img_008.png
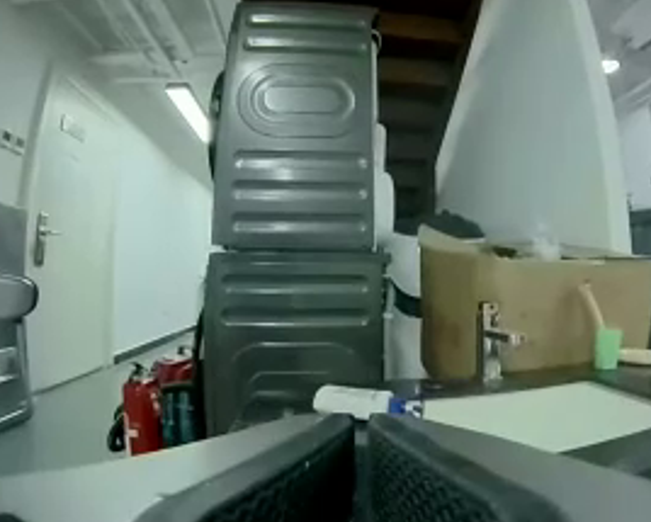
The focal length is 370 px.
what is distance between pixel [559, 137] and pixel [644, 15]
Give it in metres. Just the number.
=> 2.15
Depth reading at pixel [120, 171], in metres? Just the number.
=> 3.10
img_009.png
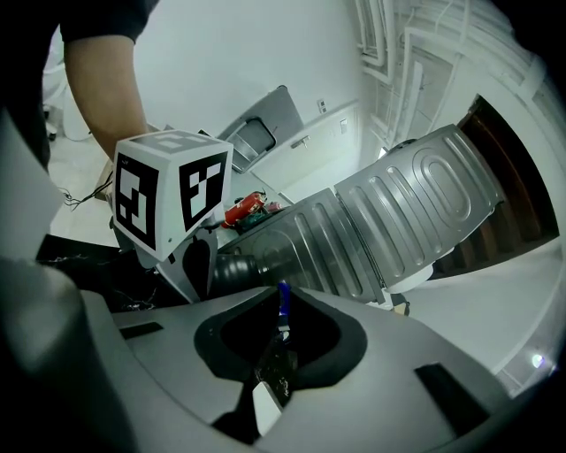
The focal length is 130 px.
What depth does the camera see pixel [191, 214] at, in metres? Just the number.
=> 0.08
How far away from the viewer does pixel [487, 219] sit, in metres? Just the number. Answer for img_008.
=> 1.92
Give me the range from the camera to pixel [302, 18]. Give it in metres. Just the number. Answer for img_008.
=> 1.09
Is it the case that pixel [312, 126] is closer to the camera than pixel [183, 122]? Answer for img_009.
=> No.
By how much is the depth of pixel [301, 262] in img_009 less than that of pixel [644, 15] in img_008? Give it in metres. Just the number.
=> 1.33
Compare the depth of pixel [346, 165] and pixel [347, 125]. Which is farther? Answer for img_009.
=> pixel [346, 165]
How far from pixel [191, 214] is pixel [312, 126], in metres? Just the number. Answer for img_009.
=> 2.32
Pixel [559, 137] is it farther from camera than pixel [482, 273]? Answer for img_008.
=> Yes.
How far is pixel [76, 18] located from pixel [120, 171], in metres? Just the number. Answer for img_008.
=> 1.37
